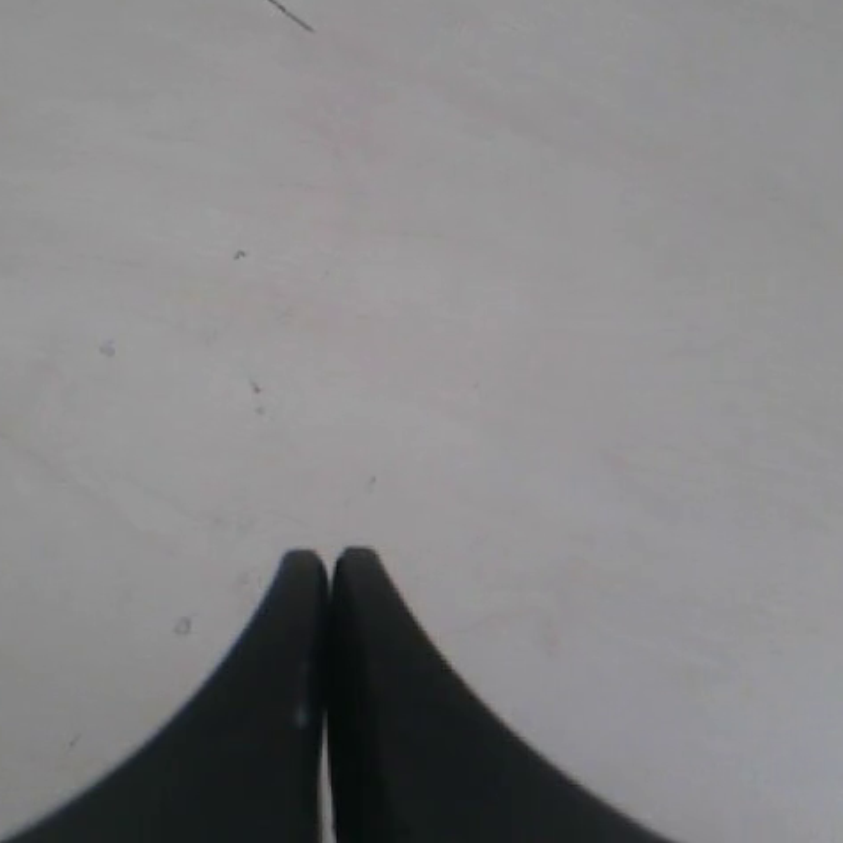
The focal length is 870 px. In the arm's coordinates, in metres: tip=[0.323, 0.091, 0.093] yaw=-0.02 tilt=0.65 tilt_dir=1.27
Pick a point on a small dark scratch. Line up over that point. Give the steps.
Small dark scratch: at (303, 20)
Where the gripper would land: (243, 612)
Error right in the picture ≈ 0.012 m
Error up in the picture ≈ 0.173 m
Picture right, in the arm's axes = (cos(yaw), sin(yaw)) = (cos(-0.02), sin(-0.02)) = (1.000, -0.020)
Picture up, in the arm's axes = (-sin(yaw), cos(yaw)) = (0.020, 1.000)
Move = error right × picture right + error up × picture up = 0.012 × (1.000, -0.020) + 0.173 × (0.020, 1.000) = (0.015, 0.173) m
New position = tip + move = (0.323, 0.091) + (0.015, 0.173) = (0.338, 0.264) m
Distance to move = √(0.015² + 0.173²) = 0.174 m
Lined up before the move (within 0.02 m)? 0.174 ≥ 0.02, so no
